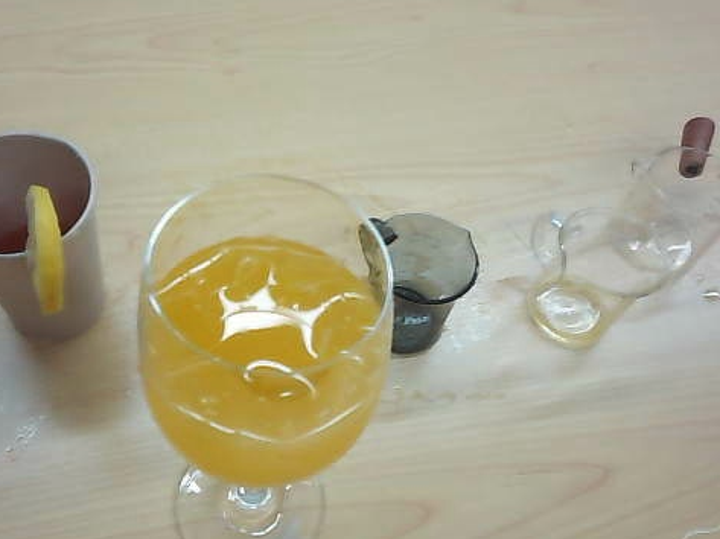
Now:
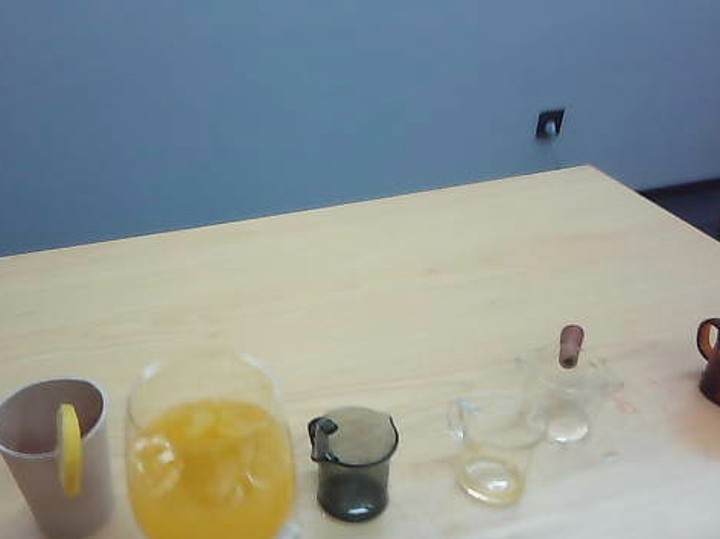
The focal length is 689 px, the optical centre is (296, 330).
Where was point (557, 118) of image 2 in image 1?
out of view
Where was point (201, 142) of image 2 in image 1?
out of view
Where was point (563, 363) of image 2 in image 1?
[685, 170]
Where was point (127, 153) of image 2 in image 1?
out of view
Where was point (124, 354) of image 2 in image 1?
[111, 85]
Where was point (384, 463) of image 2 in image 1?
[455, 299]
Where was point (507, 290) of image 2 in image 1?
[613, 48]
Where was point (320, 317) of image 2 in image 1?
[370, 61]
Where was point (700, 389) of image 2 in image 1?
out of view
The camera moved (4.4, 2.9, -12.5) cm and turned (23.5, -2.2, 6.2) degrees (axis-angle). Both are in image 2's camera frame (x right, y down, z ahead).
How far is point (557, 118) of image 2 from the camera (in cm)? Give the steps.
Match in image 1: out of view, so can't triangulate
Depth ≈ 227.5 cm
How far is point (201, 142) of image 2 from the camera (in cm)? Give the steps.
Match in image 1: out of view, so can't triangulate
Depth ≈ 184.4 cm
